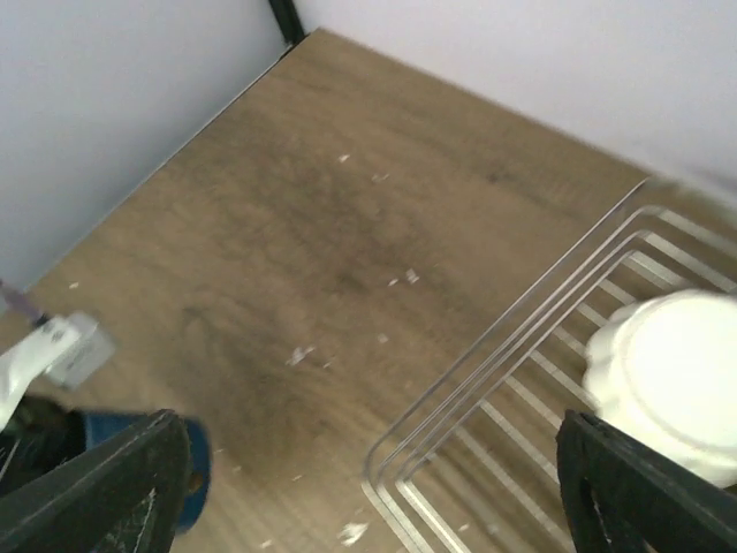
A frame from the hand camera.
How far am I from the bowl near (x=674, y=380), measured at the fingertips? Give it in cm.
It measures 29.5cm.

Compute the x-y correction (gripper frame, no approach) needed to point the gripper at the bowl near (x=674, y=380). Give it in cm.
It's 20.5cm right and 12.1cm down.

